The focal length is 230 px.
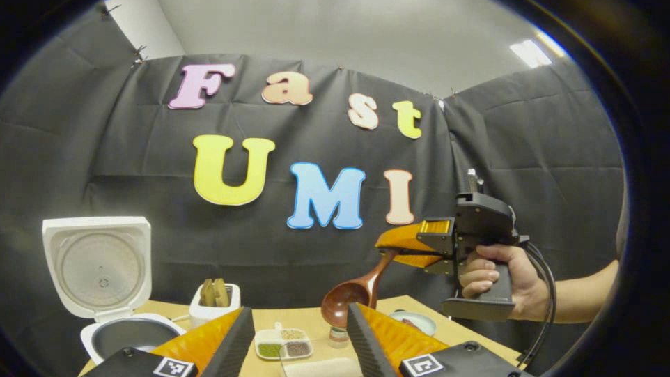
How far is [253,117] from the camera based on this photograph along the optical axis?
3.155ft

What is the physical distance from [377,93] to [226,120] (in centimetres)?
89.8

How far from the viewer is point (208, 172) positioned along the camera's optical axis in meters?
0.832

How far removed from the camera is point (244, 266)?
0.843 m

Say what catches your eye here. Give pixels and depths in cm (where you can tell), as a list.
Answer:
- little white tray (284,344): 49.7 cm
- small white chopstick holder (212,306): 46.4 cm
- white rice cooker (117,321)

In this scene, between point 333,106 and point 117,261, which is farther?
point 333,106

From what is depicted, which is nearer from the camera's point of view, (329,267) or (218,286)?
(218,286)

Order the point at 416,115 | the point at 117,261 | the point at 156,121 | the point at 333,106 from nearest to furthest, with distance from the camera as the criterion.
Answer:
the point at 117,261
the point at 156,121
the point at 333,106
the point at 416,115

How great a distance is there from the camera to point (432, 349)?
0.238ft

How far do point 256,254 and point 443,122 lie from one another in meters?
1.301

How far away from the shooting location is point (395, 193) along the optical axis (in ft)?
3.805

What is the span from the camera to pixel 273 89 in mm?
1025

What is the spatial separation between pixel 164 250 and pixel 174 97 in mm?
841

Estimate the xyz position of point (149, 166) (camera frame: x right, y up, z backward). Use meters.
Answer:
(-0.789, 0.140, -0.715)

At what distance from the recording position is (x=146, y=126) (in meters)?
0.727

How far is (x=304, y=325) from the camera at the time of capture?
662mm

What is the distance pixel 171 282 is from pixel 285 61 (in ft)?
4.714

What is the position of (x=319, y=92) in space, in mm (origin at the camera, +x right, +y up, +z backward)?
(-63, 600, -1116)
